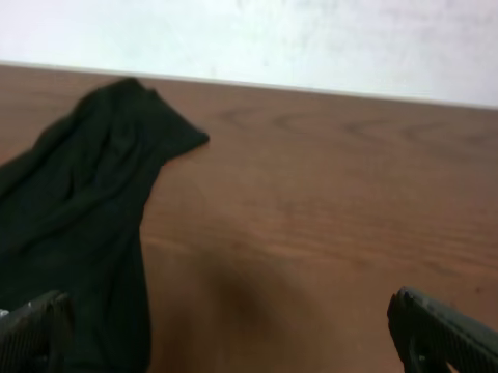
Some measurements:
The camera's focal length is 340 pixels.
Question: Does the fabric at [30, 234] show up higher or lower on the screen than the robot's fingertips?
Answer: Higher.

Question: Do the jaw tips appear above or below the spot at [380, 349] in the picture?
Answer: Above.

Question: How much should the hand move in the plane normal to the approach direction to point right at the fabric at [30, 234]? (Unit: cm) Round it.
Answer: 19 cm left and 11 cm down.

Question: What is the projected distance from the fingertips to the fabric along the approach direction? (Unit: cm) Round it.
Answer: 19 cm.

